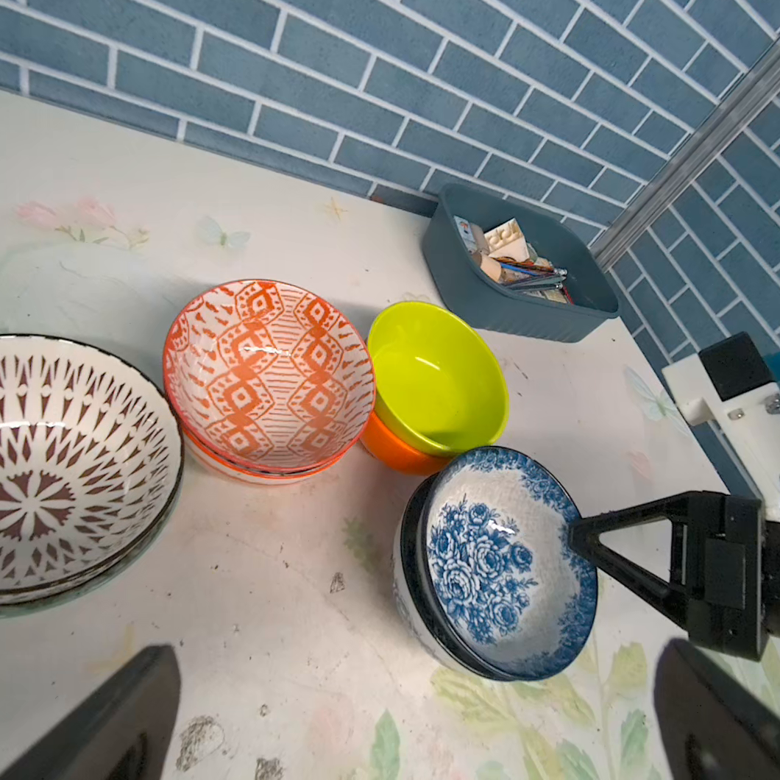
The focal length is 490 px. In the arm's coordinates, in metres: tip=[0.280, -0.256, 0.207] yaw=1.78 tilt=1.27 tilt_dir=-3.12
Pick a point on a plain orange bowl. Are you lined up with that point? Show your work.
Plain orange bowl: at (395, 452)
Going straight down, the gripper lands at: (190, 769)
Error right in the picture ≈ 0.078 m
Error up in the picture ≈ 0.159 m
Picture right, in the arm's axes = (cos(yaw), sin(yaw)) = (cos(1.78), sin(1.78)) = (-0.208, 0.978)
Picture up, in the arm's axes = (-sin(yaw), cos(yaw)) = (-0.978, -0.208)
Move = error right × picture right + error up × picture up = 0.078 × (-0.208, 0.978) + 0.159 × (-0.978, -0.208) = (-0.172, 0.043) m
Goal = tip + move = (0.280, -0.256) + (-0.172, 0.043) = (0.108, -0.213) m
Length of the move = √((-0.172)² + 0.043²) = 0.177 m
Lined up (within 0.02 m)? 0.177 ≥ 0.02, so no
